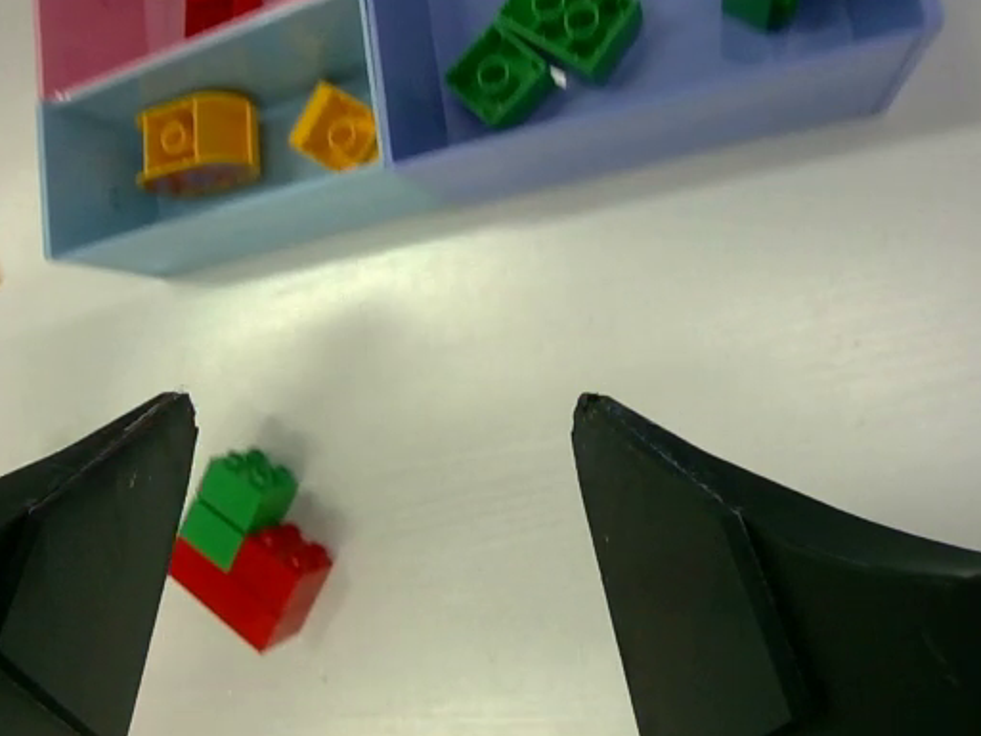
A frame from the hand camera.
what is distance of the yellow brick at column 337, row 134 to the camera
33.2 centimeters
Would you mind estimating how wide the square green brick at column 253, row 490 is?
4.1 centimeters
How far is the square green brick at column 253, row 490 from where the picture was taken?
32.6 centimeters
